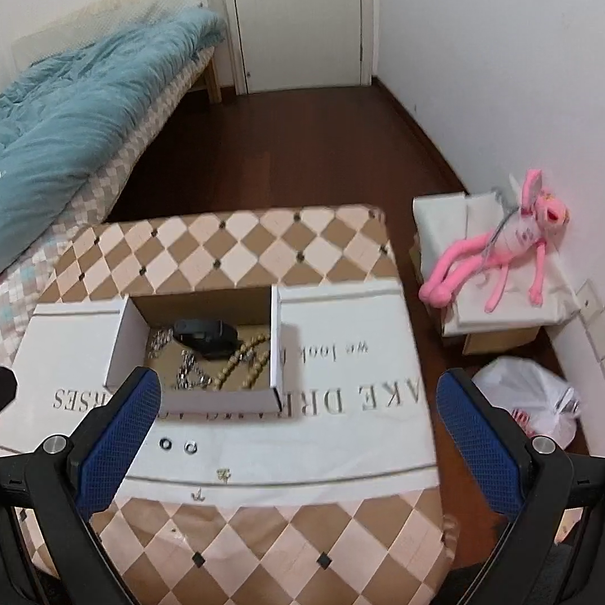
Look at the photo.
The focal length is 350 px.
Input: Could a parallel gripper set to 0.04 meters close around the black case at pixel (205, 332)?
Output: no
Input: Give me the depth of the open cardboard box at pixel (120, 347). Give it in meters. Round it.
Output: 0.34 meters
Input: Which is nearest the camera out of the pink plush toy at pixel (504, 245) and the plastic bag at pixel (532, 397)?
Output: the plastic bag
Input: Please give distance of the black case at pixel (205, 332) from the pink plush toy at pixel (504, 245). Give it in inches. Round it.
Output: 29 inches
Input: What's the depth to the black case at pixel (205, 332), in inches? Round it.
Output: 14 inches
